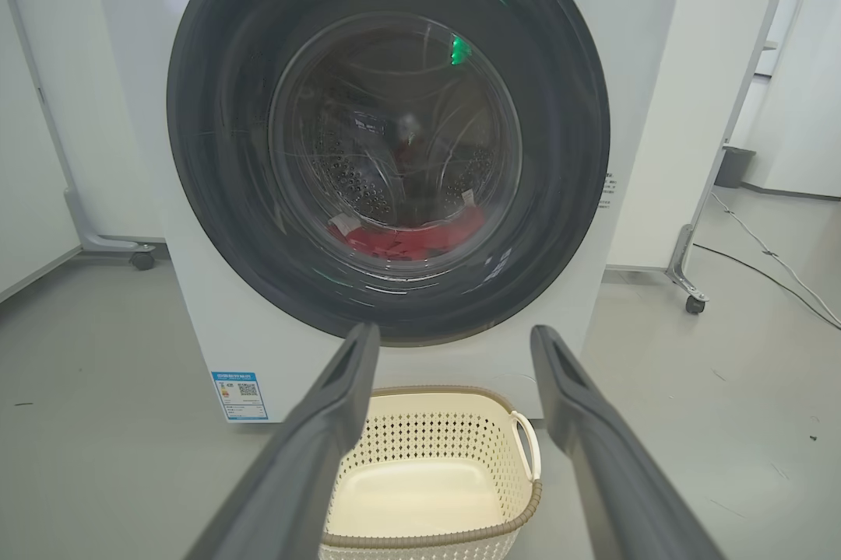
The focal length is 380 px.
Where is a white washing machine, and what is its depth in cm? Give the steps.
Location: (389, 141)
Edge pixels: (160, 211), (618, 211)
Size in pixels = 618 - 160 = 458 px
Real size ≈ 55.3 cm
Distance = focal length · real size / size in pixels = 380 · 55.3 / 458 = 45.9 cm
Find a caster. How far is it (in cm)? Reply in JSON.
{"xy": [694, 306], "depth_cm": 111.3}
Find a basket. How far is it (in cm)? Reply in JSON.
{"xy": [434, 500], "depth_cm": 54.9}
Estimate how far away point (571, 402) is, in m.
0.076
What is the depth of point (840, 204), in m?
2.824
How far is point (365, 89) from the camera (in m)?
0.425
